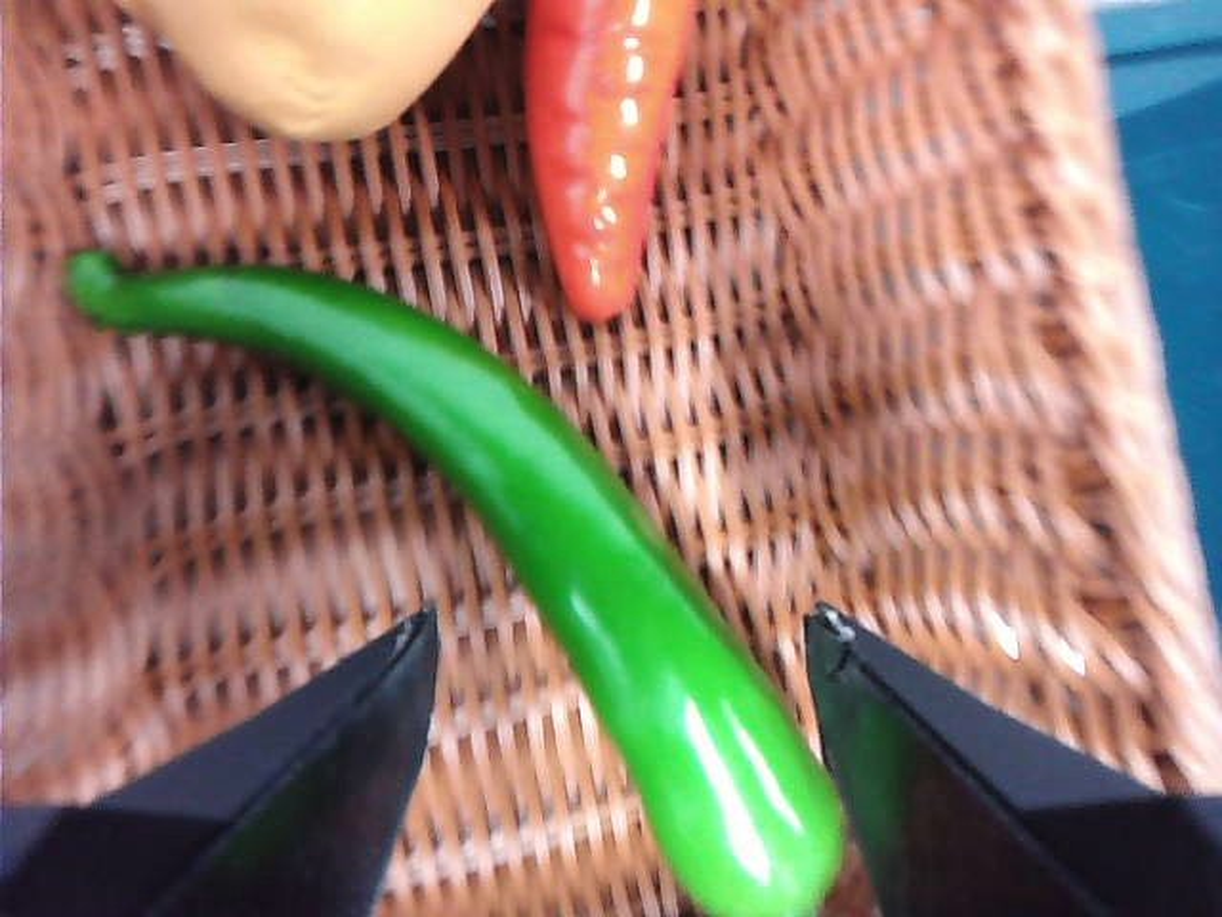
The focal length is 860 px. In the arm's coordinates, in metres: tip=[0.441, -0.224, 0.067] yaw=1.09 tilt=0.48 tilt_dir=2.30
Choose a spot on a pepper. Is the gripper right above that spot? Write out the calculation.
Pepper: at (556, 554)
Spot straight below the gripper: (616, 629)
Offset right in the image ≈ -0.010 m
Offset up in the image ≈ 0.013 m
Image right, in the arm's axes = (cos(yaw), sin(yaw)) = (cos(1.09), sin(1.09)) = (0.462, 0.887)
Image up, in the arm's axes = (-sin(yaw), cos(yaw)) = (-0.887, 0.462)
Move = offset right × image right + offset up × image up = -0.010 × (0.462, 0.887) + 0.013 × (-0.887, 0.462) = (-0.016, -0.003) m
Goal = tip + move = (0.441, -0.224) + (-0.016, -0.003) = (0.425, -0.227) m
Length of the move = √((-0.016)² + (-0.003)²) = 0.016 m
Lined up (within 0.02 m)? 0.016 < 0.02, so yes
